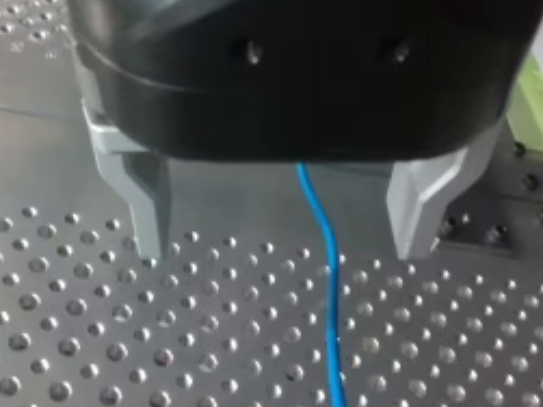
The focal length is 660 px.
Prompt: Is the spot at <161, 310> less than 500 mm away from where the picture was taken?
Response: yes

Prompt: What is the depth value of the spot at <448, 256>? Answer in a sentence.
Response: It's 374 mm away.

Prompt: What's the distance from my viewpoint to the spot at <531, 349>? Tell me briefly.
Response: Roughly 349 mm from the viewpoint.

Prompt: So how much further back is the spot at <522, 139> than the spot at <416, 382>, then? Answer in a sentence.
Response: I'd say 156 mm.

